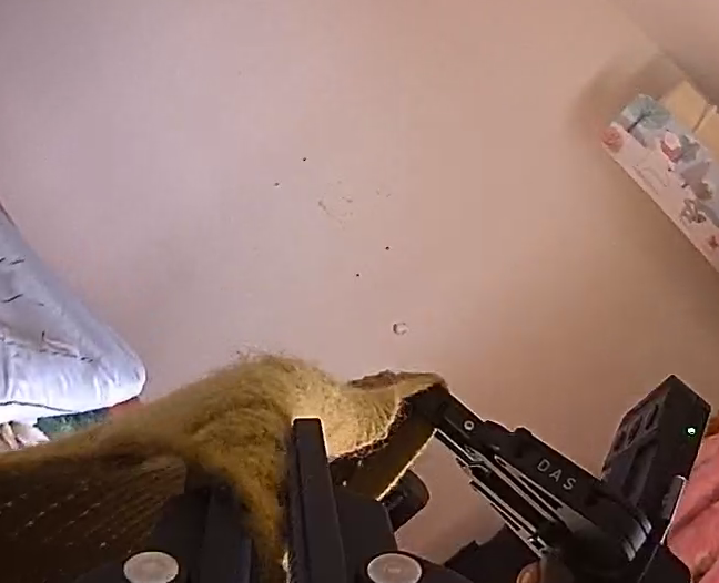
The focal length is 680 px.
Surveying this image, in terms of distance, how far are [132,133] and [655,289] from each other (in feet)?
6.537

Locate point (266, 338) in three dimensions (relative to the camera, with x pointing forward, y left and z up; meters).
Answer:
(2.327, 0.316, -0.163)

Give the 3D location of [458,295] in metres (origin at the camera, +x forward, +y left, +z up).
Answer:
(2.289, -0.336, -0.015)

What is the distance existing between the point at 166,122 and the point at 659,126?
175.4 cm

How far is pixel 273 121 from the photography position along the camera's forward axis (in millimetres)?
2394

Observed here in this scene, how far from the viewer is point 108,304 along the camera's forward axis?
237.7cm

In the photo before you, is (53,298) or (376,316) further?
(376,316)

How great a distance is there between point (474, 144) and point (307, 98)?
620 millimetres

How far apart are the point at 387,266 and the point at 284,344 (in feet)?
1.441

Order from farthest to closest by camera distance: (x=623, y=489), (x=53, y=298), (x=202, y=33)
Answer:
1. (x=202, y=33)
2. (x=53, y=298)
3. (x=623, y=489)

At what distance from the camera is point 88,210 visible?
2.419m

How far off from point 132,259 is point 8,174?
2.249 feet

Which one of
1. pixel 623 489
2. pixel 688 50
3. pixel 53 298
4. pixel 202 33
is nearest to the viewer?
pixel 623 489

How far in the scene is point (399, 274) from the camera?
7.590 ft

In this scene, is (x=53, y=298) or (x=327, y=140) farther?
(x=327, y=140)

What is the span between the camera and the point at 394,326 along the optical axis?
2.299m

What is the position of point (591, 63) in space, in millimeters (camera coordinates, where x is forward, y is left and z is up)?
(2318, -877, 818)

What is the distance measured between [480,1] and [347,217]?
971mm

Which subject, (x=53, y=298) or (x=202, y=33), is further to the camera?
(x=202, y=33)

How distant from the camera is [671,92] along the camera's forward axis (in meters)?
2.079

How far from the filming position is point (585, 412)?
2217 mm

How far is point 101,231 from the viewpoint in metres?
2.406

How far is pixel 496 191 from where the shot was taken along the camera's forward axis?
90.90 inches
